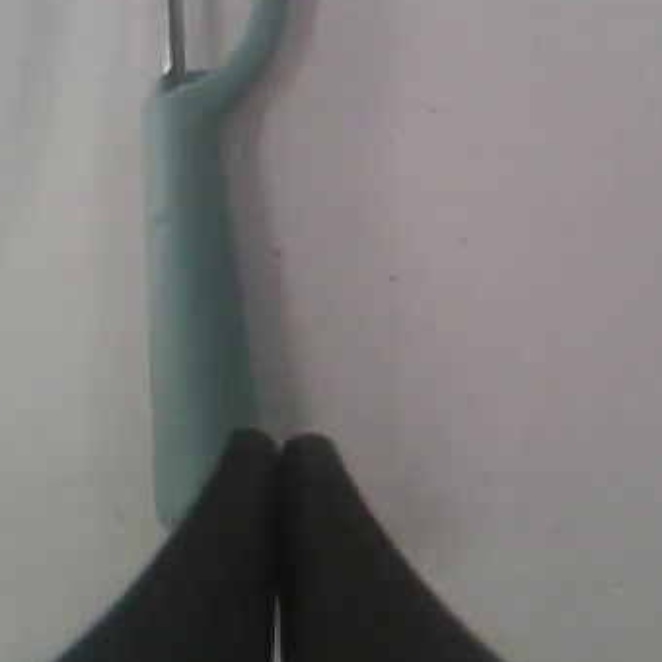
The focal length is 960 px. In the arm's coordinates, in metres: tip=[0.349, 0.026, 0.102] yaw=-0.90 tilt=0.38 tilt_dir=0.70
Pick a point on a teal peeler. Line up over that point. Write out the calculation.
Teal peeler: pixel (205, 398)
Going straight down, the gripper lands at: (270, 409)
Error right in the picture ≈ -0.014 m
Error up in the picture ≈ 0.005 m
Picture right, in the arm's axes = (cos(yaw), sin(yaw)) = (cos(-0.90), sin(-0.90)) = (0.622, -0.783)
Picture up, in the arm's axes = (-sin(yaw), cos(yaw)) = (0.783, 0.622)
Move = error right × picture right + error up × picture up = -0.014 × (0.622, -0.783) + 0.005 × (0.783, 0.622) = (-0.005, 0.014) m
New position = tip + move = (0.349, 0.026) + (-0.005, 0.014) = (0.344, 0.040) m
Length of the move = √((-0.005)² + 0.014²) = 0.015 m
Lined up before the move (within 0.02 m)? 0.015 < 0.02, so yes
